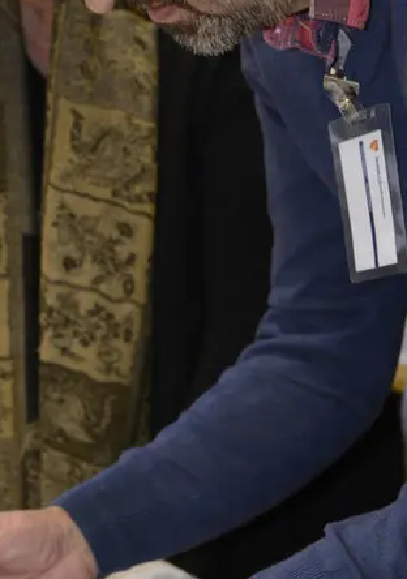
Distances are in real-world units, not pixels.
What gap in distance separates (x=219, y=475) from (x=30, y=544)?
6.5 inches

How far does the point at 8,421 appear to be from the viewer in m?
1.68

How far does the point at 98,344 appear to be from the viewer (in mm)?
1545

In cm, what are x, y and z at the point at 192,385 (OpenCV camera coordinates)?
(-1, 10, 151)

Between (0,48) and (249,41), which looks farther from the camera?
(0,48)

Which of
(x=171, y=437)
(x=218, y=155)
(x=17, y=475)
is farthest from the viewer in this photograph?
(x=17, y=475)

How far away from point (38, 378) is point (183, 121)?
42 cm

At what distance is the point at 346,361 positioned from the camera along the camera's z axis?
1.19 m

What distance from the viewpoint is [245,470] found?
1.16m

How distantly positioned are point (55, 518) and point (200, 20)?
0.43 meters

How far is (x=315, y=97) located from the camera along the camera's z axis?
105 centimetres

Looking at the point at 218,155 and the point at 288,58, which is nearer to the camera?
the point at 288,58

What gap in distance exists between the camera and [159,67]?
1.46 metres

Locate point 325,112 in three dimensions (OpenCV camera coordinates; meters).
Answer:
(0.09, -0.14, 1.05)

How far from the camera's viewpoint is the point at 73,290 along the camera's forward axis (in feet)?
5.12

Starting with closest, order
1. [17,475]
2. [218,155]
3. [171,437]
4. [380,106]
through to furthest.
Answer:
[380,106], [171,437], [218,155], [17,475]

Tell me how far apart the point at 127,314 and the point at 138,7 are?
1.98 feet

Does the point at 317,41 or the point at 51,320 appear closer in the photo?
the point at 317,41

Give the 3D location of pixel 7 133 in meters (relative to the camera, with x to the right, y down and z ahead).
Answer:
(-0.24, -0.19, 1.65)

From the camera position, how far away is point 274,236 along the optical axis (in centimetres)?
125

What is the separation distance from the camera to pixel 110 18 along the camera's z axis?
4.85 ft

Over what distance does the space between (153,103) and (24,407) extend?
1.48 feet

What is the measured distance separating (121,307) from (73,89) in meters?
0.25
